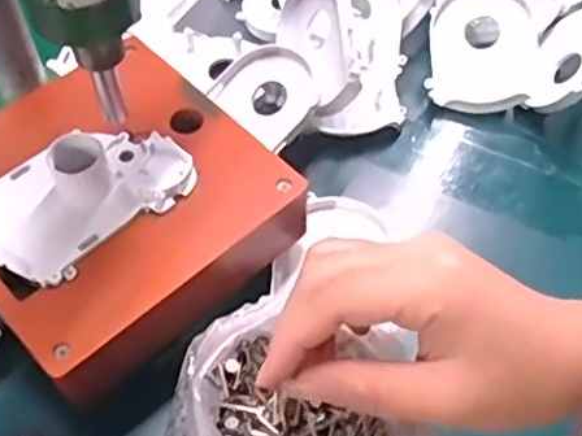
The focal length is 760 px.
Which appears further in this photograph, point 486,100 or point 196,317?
point 486,100

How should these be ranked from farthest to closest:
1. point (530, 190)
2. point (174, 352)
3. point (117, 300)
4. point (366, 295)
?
point (530, 190), point (174, 352), point (117, 300), point (366, 295)

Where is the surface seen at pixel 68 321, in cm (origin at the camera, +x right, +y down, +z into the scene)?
(-10.0, 4.6, 34.2)

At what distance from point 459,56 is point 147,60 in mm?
202

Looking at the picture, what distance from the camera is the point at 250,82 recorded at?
1.566ft

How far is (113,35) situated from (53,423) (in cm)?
19.7

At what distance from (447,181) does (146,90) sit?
19.2cm

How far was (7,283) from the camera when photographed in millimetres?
349

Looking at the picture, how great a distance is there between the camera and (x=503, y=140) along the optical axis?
481 mm

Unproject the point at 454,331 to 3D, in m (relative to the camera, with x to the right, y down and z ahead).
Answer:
(0.054, 0.037, 0.251)

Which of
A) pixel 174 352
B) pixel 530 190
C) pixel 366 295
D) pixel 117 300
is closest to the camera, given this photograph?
pixel 366 295

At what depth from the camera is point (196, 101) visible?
1.343 feet

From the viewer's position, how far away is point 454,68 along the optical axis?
0.490 meters

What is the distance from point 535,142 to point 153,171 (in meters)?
0.243

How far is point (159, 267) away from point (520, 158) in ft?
0.793

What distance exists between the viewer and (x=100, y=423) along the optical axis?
0.378m

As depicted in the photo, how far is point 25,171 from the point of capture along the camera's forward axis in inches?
14.95

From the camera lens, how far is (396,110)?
48.4 cm

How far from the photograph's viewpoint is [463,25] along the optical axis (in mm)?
494

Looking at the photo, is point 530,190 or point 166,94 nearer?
point 166,94

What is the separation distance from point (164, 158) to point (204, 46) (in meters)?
0.158

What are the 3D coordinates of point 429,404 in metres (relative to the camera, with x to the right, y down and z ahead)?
(0.047, 0.063, 0.259)
